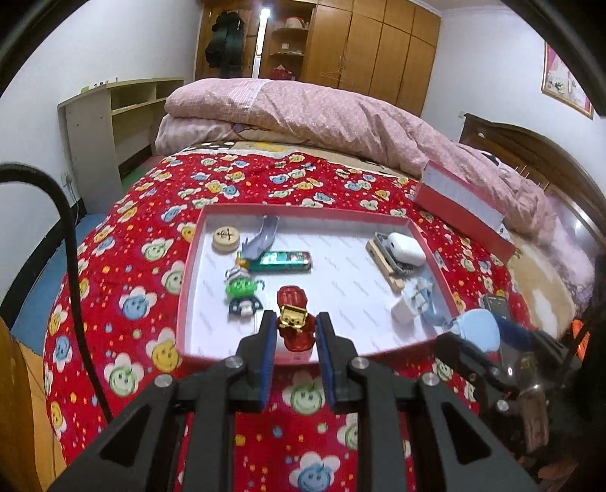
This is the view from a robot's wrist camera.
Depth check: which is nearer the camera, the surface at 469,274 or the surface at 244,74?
The surface at 469,274.
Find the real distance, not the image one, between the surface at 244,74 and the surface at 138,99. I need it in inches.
68 inches.
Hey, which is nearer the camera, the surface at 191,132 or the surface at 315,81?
The surface at 191,132.
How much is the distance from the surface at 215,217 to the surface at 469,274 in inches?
15 inches.
